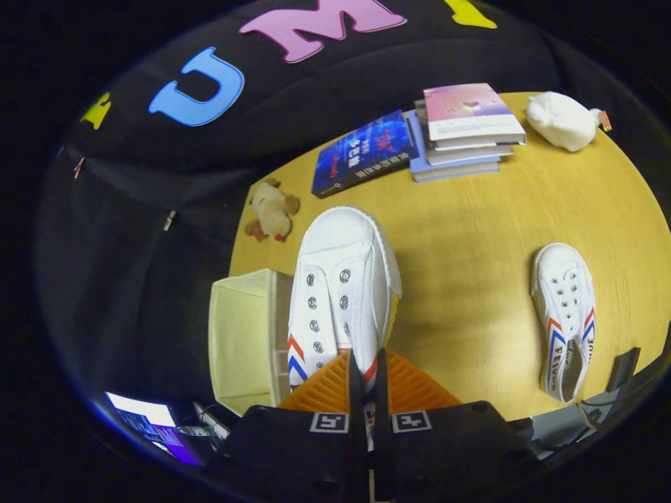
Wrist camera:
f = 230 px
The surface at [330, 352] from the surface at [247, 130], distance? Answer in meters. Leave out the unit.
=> 0.829
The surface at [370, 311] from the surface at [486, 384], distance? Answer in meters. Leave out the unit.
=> 0.258
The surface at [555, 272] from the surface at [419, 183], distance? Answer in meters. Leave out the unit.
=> 0.301
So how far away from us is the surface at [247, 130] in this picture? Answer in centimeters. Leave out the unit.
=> 66.1
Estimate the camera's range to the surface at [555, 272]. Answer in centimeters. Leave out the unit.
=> 18.1
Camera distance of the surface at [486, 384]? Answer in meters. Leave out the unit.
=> 0.210
